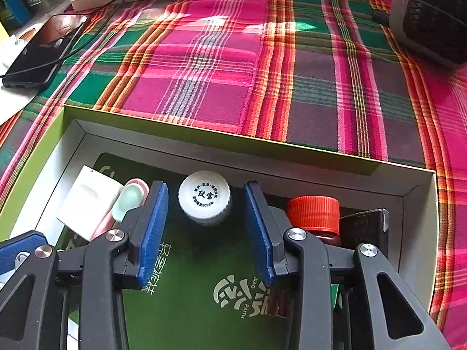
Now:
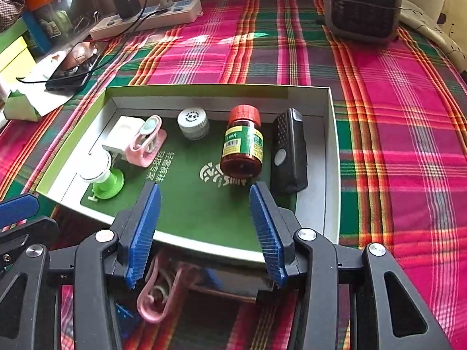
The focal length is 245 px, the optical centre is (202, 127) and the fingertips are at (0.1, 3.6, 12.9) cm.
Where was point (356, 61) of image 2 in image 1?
[431, 94]
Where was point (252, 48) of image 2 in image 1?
[295, 47]
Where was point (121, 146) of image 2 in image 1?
[83, 229]
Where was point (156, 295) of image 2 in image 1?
out of view
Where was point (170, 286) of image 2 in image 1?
out of view
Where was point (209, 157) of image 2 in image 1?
[230, 264]
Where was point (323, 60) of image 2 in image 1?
[395, 86]
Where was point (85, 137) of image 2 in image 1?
[41, 180]
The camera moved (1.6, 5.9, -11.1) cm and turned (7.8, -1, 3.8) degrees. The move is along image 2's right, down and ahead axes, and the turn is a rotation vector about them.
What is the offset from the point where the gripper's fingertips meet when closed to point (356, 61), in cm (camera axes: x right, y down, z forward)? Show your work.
Match in image 1: (431, 94)
Lens distortion: too large to triangulate
Depth ≈ 26.3 cm
Right of the camera ≈ 19.7 cm
Down from the camera ≈ -8.4 cm
From the fingertips = (right, down, depth) - fingertips = (19.7, -8.4, 26.3) - (0.1, 3.6, 12.9) = (19.6, -12.0, 13.4) cm
Between the fingers? no
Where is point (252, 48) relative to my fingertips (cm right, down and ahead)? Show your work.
Match in image 1: (295, 47)
Lens distortion: too large to triangulate
Depth ≈ 32.7 cm
Right of the camera ≈ 6.9 cm
Down from the camera ≈ -11.1 cm
From the fingertips = (right, down, depth) - fingertips = (6.9, -11.1, 32.7) - (0.1, 3.6, 12.9) = (6.8, -14.7, 19.8) cm
Between the fingers? no
